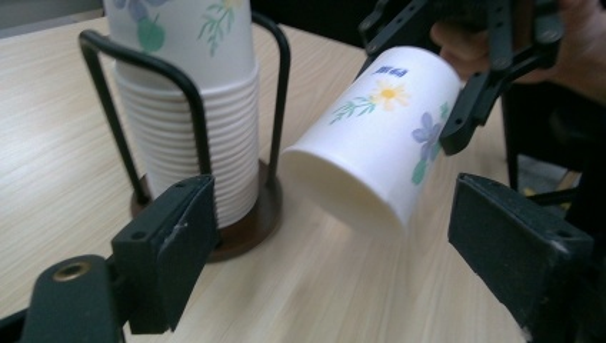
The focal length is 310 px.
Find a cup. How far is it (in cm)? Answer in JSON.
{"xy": [356, 165], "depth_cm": 11.9}
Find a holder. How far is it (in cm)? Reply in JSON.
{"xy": [246, 232], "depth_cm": 20.8}
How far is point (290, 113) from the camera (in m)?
0.349
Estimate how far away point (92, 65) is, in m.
0.145
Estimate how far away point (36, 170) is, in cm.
23.4
